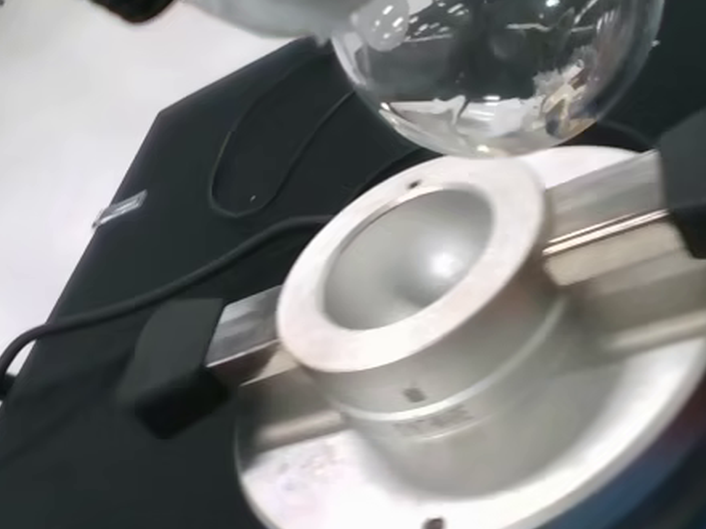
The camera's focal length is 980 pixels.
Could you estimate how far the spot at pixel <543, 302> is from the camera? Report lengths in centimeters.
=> Close to 22.9 centimeters.
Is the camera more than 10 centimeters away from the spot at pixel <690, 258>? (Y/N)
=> Y.
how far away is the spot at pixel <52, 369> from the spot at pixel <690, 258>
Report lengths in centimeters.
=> ~45.5 centimeters
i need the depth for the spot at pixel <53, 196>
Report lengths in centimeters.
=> Somewhere near 334.4 centimeters.
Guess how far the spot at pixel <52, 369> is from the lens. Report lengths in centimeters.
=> Close to 59.3 centimeters.
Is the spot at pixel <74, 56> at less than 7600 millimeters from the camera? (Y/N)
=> Y.
